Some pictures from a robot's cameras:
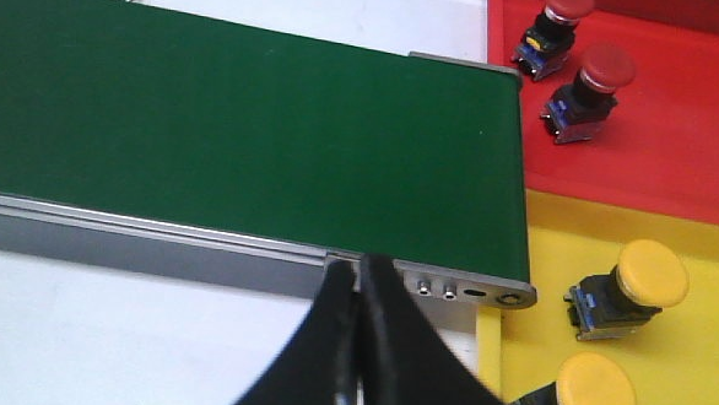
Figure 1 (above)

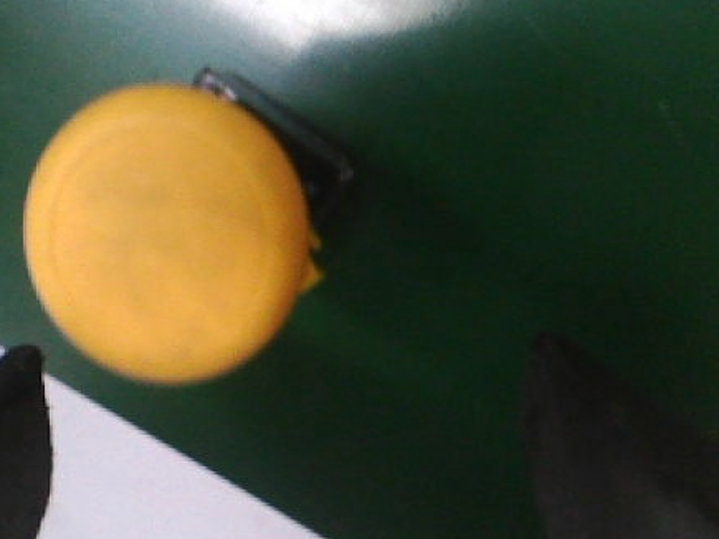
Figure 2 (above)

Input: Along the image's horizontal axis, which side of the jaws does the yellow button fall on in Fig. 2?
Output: left
